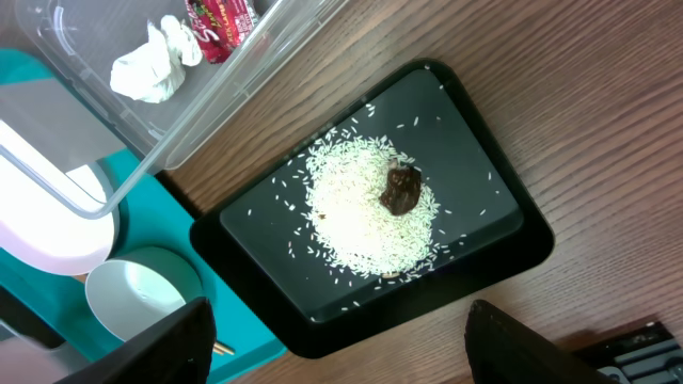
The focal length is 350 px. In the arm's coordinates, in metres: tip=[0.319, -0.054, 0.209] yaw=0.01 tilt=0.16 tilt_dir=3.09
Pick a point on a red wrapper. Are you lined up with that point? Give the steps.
Red wrapper: at (224, 17)
Going straight down, the gripper lands at: (380, 129)
Error right in the picture: about -0.120 m
Error up in the picture: about 0.083 m
Picture right, in the arm's axes = (cos(yaw), sin(yaw)) = (cos(0.01), sin(0.01)) = (1.000, 0.010)
Picture up, in the arm's axes = (-sin(yaw), cos(yaw)) = (-0.010, 1.000)
Move = error right * picture right + error up * picture up = -0.120 * (1.000, 0.010) + 0.083 * (-0.010, 1.000) = (-0.121, 0.082) m
Goal = tip + move = (0.319, -0.054) + (-0.121, 0.082) = (0.198, 0.028) m
Distance to move = sqrt((-0.121)^2 + 0.082^2) = 0.146 m
Lined up (within 0.02 m)? 0.146 >= 0.02, so no
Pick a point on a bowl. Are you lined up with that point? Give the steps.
Bowl: at (143, 283)
Going straight down, the gripper lands at: (380, 129)
Error right in the picture: about -0.267 m
Error up in the picture: about -0.194 m
Picture right, in the arm's axes = (cos(yaw), sin(yaw)) = (cos(0.01), sin(0.01)) = (1.000, 0.010)
Picture up, in the arm's axes = (-sin(yaw), cos(yaw)) = (-0.010, 1.000)
Move = error right * picture right + error up * picture up = -0.267 * (1.000, 0.010) + (-0.194) * (-0.010, 1.000) = (-0.265, -0.197) m
Goal = tip + move = (0.319, -0.054) + (-0.265, -0.197) = (0.054, -0.251) m
Distance to move = sqrt((-0.265)^2 + (-0.197)^2) = 0.330 m
Lined up (within 0.02 m)? 0.330 >= 0.02, so no
